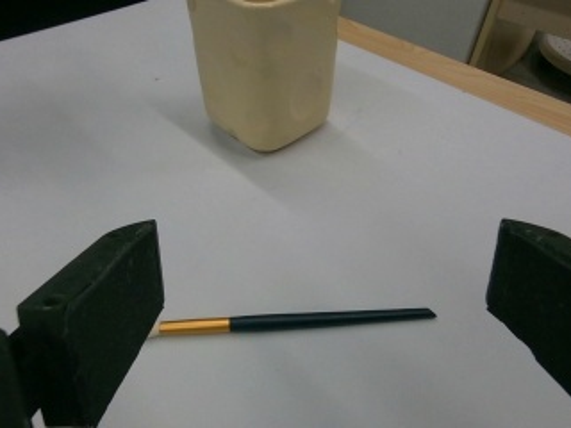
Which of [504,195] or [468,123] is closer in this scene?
[504,195]

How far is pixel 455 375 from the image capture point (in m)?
0.18

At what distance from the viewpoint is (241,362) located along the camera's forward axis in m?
0.19

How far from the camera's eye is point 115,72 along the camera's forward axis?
0.38 metres

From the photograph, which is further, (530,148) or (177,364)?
(530,148)

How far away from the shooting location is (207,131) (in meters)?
0.32

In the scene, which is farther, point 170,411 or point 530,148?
point 530,148

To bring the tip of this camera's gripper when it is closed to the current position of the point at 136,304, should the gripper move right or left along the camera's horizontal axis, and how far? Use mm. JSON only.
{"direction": "left", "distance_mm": 42}

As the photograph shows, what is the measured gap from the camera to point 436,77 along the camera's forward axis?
414 mm

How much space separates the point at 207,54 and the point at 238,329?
181 millimetres

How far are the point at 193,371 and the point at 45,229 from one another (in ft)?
0.46

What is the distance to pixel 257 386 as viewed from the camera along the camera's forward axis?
18.0 cm

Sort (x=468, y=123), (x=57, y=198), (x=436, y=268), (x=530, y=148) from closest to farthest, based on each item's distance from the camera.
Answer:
1. (x=436, y=268)
2. (x=57, y=198)
3. (x=530, y=148)
4. (x=468, y=123)

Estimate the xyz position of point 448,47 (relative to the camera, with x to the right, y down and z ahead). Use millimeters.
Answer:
(576, -588, 1351)

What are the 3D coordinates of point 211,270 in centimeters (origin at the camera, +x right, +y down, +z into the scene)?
(-4.2, 3.2, 22.4)

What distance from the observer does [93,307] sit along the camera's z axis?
67 mm

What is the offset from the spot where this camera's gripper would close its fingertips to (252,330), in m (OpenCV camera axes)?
(-0.027, 0.053, 0.086)

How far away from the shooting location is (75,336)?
63 mm

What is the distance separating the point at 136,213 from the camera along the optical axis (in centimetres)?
25.4

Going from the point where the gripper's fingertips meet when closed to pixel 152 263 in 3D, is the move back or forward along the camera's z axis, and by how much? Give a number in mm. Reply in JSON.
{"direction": "back", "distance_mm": 23}

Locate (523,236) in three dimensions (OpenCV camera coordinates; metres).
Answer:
(0.051, 0.005, 0.082)

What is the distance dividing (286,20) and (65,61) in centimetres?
28.8

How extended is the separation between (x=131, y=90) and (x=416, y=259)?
11.53 inches

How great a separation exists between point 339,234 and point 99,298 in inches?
7.31

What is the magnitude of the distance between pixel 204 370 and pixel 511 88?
0.41 metres

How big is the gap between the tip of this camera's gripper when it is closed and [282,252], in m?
0.12

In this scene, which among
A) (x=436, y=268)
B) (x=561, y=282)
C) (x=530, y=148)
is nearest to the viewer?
(x=561, y=282)
